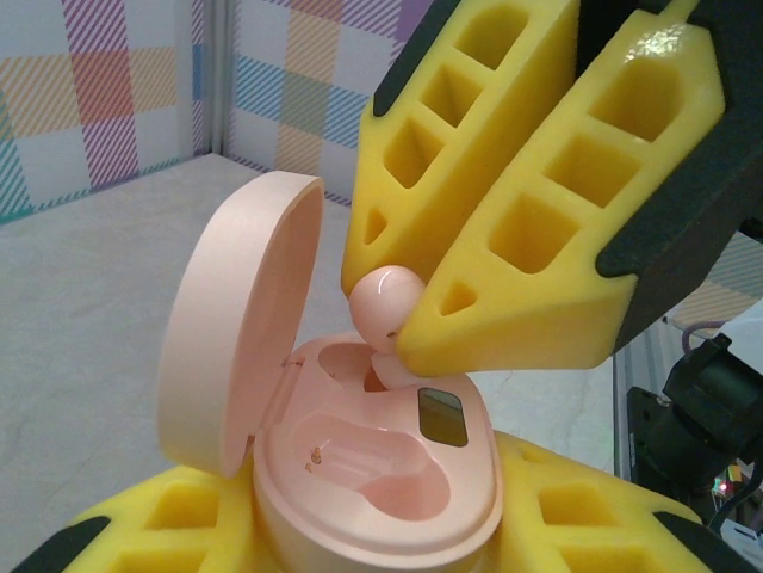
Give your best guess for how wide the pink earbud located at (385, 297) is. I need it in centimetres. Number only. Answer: 1.1
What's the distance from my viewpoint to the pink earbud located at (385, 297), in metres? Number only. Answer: 0.080
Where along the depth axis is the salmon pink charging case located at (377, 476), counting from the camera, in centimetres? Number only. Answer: 7.1
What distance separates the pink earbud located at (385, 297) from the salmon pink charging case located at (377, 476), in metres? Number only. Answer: 0.028
